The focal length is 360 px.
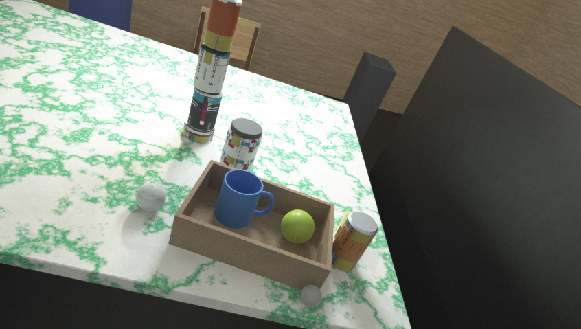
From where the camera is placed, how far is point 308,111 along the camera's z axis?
1400 millimetres

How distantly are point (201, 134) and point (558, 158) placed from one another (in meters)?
0.848

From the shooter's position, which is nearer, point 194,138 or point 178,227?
point 178,227

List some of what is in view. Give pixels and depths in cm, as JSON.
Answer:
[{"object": "can", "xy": [204, 110], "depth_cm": 93.5}, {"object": "ball", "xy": [311, 296], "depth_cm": 65.4}]

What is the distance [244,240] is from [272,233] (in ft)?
0.490

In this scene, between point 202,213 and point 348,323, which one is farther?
point 202,213

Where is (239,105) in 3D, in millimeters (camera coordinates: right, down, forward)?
(-176, -203, 1248)

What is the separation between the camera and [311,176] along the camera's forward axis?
103.6 centimetres

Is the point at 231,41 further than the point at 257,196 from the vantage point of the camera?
Yes

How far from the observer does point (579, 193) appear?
0.729m

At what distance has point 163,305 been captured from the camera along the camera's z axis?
1.578m

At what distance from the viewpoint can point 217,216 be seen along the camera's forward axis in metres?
0.772

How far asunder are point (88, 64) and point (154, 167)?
0.535m

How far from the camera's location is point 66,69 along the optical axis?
1068 mm

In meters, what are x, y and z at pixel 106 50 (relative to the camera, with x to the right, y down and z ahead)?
(-0.637, -0.393, 1.252)

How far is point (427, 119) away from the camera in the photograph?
55.39 inches

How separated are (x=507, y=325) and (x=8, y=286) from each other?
1.719m

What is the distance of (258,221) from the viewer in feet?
2.664
